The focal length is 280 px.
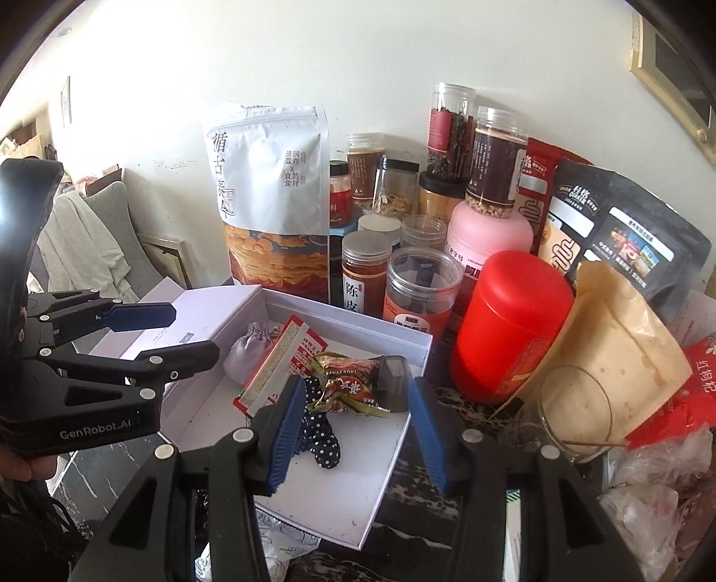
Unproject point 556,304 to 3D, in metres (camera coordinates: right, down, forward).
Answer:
(0.172, -0.005, 0.190)

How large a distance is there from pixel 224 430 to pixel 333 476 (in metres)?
0.13

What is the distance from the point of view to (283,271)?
0.33 m

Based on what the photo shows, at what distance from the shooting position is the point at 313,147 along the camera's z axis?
23.5cm

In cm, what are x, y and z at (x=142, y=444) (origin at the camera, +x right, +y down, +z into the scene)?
(-25.7, 16.3, 22.6)

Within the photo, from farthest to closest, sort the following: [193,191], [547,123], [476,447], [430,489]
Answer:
[193,191] > [547,123] > [430,489] > [476,447]

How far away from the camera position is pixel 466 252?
28.9 cm

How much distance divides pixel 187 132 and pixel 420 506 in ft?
2.83

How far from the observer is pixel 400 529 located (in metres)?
0.19

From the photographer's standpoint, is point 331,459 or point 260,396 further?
point 260,396

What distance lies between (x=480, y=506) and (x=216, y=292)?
16.32 inches

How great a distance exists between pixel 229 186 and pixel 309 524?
379 mm

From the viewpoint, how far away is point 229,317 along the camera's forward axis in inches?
12.01

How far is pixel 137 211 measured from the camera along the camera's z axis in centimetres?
79.4

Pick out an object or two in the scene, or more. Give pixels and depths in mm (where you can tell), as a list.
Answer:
- small grey case [394, 381]: 260 mm
- glass [568, 417]
- red canister [506, 327]: 215 mm
- open white box [394, 452]
- lilac drawstring pouch [249, 352]: 281 mm

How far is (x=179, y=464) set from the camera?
2.37 inches

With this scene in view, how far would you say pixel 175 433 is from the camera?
0.23 meters

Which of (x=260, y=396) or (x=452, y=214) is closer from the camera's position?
(x=260, y=396)
